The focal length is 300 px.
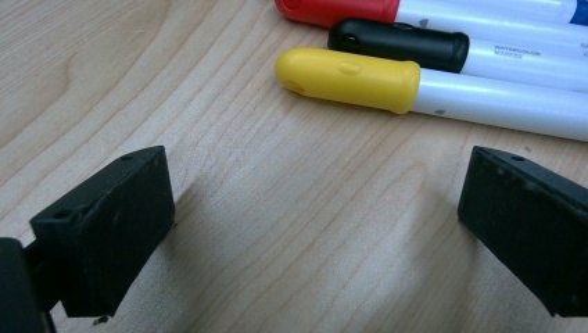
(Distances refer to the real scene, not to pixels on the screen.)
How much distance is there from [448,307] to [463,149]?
2.05 inches

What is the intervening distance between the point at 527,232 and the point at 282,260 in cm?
6.1

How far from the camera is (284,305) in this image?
84 millimetres

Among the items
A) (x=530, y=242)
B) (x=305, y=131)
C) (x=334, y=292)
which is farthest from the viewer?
(x=305, y=131)

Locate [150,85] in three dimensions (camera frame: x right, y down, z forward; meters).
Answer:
(-0.054, -0.031, 0.113)

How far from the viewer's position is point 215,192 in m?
0.097

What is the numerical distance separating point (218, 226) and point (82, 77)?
3.21 inches

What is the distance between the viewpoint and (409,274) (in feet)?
0.287

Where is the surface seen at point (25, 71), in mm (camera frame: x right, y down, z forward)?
(-103, -37, 115)

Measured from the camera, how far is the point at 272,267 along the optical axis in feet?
0.289

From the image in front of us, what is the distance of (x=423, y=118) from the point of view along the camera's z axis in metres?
0.109

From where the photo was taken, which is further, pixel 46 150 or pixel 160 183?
pixel 46 150

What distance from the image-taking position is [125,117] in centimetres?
10.8

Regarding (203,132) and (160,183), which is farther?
(203,132)

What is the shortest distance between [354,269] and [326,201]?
22 mm

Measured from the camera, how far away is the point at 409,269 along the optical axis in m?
0.088

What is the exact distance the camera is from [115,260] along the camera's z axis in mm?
60

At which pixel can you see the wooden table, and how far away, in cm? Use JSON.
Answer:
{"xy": [278, 208], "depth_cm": 9.5}
